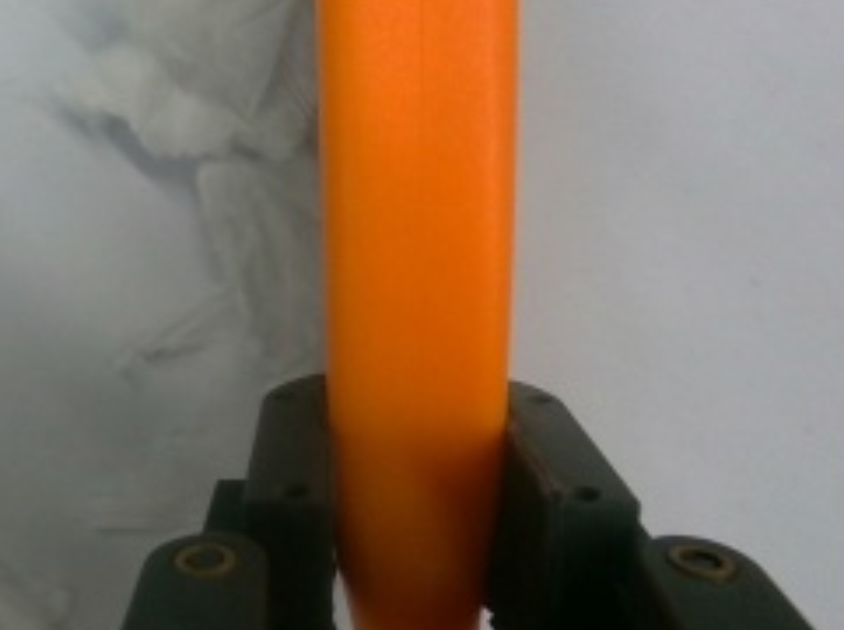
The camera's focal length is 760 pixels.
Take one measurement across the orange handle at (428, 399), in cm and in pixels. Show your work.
Physical size ≈ 2.0 cm
Endpoints: (330, 399), (506, 399)
Size in the image = 506 - 330 = 176 px
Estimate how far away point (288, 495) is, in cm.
7.9
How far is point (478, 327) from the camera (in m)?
0.085
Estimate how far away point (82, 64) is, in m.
0.142
